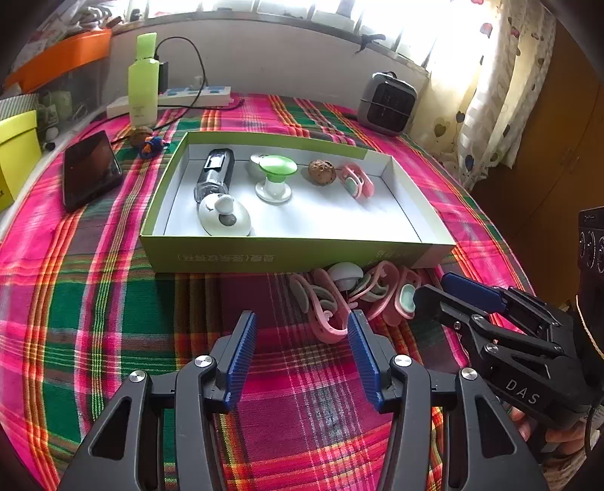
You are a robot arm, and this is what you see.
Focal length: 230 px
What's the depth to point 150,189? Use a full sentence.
Point 150,189 sits 18.0 centimeters from the camera.
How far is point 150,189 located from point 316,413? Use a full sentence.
A straight line from point 150,189 to point 316,413 would be 22.6 centimeters long.
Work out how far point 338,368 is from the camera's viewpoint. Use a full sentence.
The estimated depth of point 338,368 from the camera is 12.8 centimeters.
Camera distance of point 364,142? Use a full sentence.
From where the picture was taken, point 364,142 is about 36.5 centimeters away.
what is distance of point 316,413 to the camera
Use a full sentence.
From where the picture was taken, point 316,413 is about 10.9 centimeters away.
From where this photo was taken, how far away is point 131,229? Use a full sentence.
The camera's distance to point 131,229 comes out to 14.9 centimeters.
